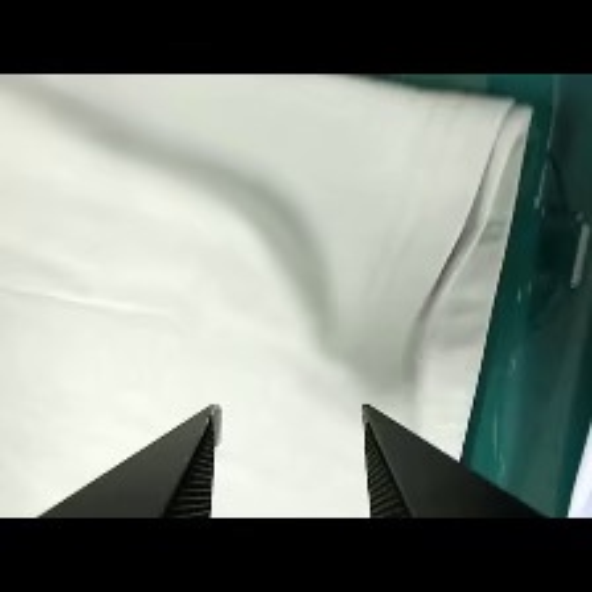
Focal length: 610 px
What's the range from the camera to the point at (x=413, y=484)? -> That's 119 mm.
How much farther from the camera is the point at (x=249, y=373) than the point at (x=202, y=453)? -> Looks like 131 mm.
I need the depth offset of the point at (x=334, y=318) relative to the point at (x=432, y=484), please. -> Just about 137 mm.
Where along the depth axis is the point at (x=96, y=265), counting from the camera? -> Somewhere near 281 mm.
